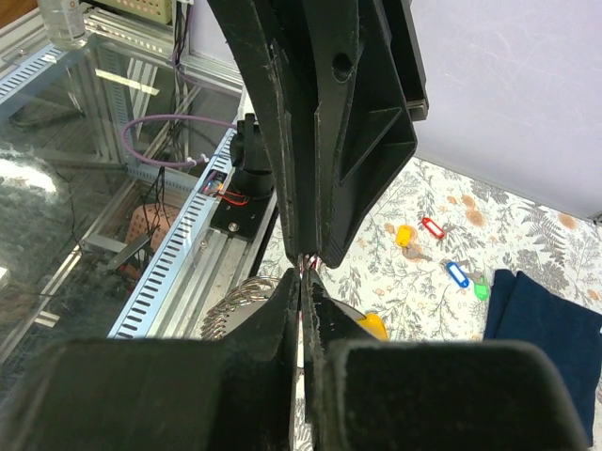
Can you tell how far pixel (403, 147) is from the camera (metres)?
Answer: about 0.19 metres
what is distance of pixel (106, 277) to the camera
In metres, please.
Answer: about 0.47 metres
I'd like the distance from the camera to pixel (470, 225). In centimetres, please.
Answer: about 69 centimetres
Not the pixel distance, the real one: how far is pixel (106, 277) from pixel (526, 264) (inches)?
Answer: about 27 inches
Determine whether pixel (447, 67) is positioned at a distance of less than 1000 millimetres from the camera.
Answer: yes
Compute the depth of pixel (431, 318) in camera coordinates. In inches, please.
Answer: about 22 inches
